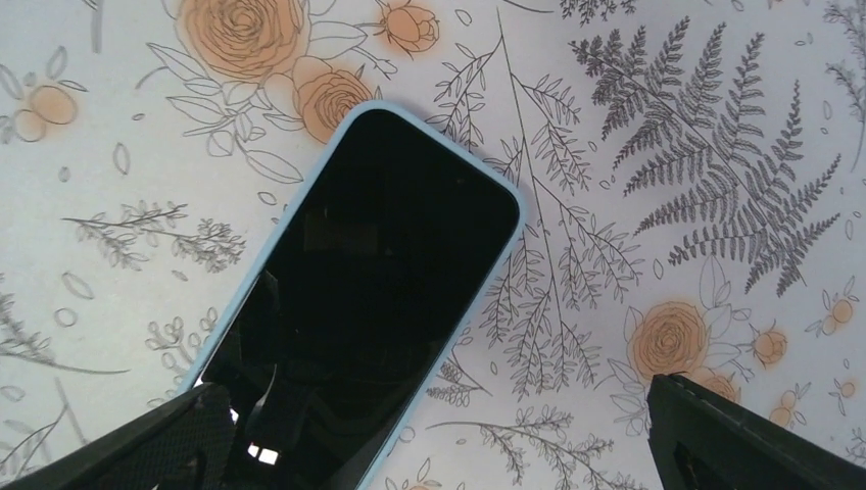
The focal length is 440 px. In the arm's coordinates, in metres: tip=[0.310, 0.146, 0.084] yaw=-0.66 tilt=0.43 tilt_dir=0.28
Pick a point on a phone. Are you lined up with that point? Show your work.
Phone: pixel (392, 240)
Where the gripper would land: (396, 322)
Offset right in the picture: about -0.001 m
Offset up in the picture: about 0.031 m
Picture right, in the arm's axes = (cos(yaw), sin(yaw)) = (cos(-0.66), sin(-0.66)) = (0.790, -0.613)
Picture up, in the arm's axes = (-sin(yaw), cos(yaw)) = (0.613, 0.790)
Move = offset right * picture right + offset up * picture up = -0.001 * (0.790, -0.613) + 0.031 * (0.613, 0.790) = (0.018, 0.025) m
New position = tip + move = (0.310, 0.146) + (0.018, 0.025) = (0.328, 0.171) m
Length of the move = sqrt(0.018^2 + 0.025^2) = 0.031 m
Lined up (within 0.02 m)? 0.031 >= 0.02, so no
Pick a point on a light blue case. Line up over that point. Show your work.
Light blue case: pixel (374, 104)
Where the gripper would land: (396, 322)
Offset right in the picture: about -0.007 m
Offset up in the picture: about 0.078 m
Picture right, in the arm's axes = (cos(yaw), sin(yaw)) = (cos(-0.66), sin(-0.66)) = (0.790, -0.613)
Picture up, in the arm's axes = (-sin(yaw), cos(yaw)) = (0.613, 0.790)
Move = offset right * picture right + offset up * picture up = -0.007 * (0.790, -0.613) + 0.078 * (0.613, 0.790) = (0.042, 0.066) m
New position = tip + move = (0.310, 0.146) + (0.042, 0.066) = (0.352, 0.212) m
Length of the move = sqrt(0.042^2 + 0.066^2) = 0.078 m
Lined up already (within 0.02 m)? 0.078 >= 0.02, so no
